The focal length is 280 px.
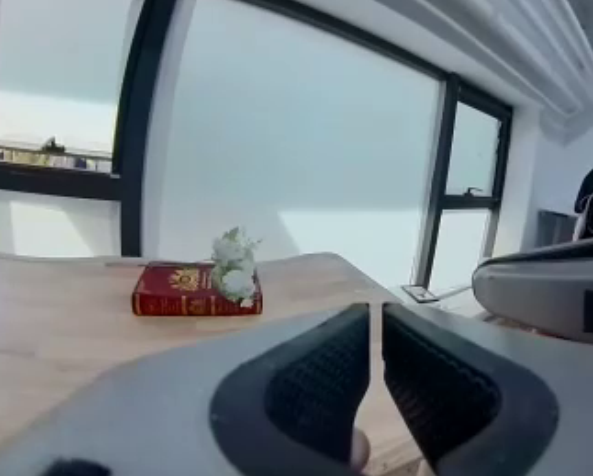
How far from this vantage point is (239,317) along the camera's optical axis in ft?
2.070

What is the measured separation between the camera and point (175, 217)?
1.184 m

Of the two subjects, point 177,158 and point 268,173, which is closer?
point 177,158

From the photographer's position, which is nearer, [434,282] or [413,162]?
[413,162]

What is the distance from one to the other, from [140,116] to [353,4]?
3.144 ft

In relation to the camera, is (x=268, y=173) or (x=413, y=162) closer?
(x=268, y=173)

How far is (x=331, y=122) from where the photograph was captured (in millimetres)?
1288

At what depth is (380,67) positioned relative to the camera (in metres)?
1.267

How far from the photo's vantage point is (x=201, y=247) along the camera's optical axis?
126.7 cm

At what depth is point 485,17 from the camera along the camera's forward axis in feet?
3.008

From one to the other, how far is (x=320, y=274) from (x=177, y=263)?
1.321ft

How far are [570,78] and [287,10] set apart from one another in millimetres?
2201

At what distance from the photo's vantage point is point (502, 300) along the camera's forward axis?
10.8cm

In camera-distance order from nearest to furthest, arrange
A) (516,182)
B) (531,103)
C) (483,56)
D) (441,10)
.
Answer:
(441,10) → (483,56) → (531,103) → (516,182)

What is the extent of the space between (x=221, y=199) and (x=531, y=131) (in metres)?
2.373

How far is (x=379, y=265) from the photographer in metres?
1.707

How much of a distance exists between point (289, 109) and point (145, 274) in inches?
36.03

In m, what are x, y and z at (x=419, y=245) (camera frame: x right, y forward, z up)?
(0.816, 1.762, -0.075)

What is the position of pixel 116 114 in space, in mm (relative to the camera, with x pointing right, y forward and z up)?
(-676, 908, 400)

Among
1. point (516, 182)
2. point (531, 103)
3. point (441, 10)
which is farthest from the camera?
point (516, 182)

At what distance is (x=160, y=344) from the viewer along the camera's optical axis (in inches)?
20.22

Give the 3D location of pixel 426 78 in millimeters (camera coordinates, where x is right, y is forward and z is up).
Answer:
(785, 1390, 987)

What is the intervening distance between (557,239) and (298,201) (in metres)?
2.479
